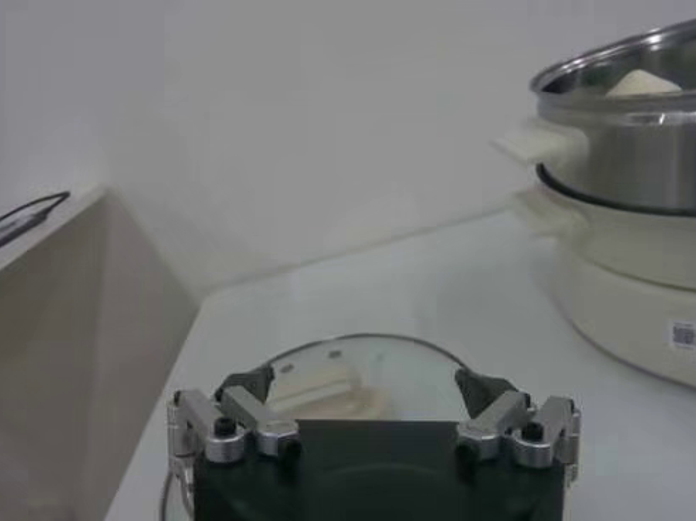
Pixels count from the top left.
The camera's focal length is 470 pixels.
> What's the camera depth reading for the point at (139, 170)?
0.661 meters
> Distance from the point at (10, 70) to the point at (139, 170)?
0.195 meters
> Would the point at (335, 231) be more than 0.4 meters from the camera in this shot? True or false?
true
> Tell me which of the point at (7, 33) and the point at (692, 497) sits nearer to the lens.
the point at (692, 497)
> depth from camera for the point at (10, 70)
0.600 meters
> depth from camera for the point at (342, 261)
0.698 meters
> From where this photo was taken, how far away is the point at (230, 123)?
0.637 meters
